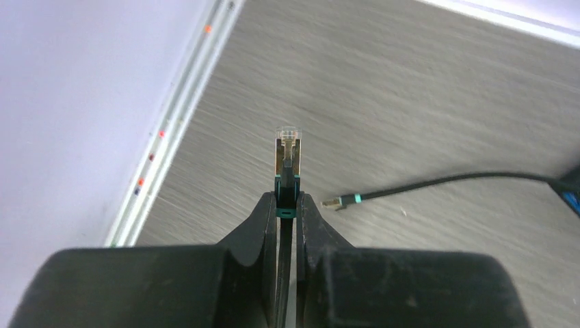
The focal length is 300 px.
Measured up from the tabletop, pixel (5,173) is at 0.123 m.
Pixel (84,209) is 0.015 m above the tabletop.
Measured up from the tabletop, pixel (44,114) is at 0.112 m.
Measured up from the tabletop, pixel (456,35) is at 0.000 m.
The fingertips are 0.194 m off the tabletop.
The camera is 0.341 m above the tabletop.
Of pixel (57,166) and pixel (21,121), pixel (57,166) is lower.
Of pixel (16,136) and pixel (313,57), pixel (16,136) is higher.
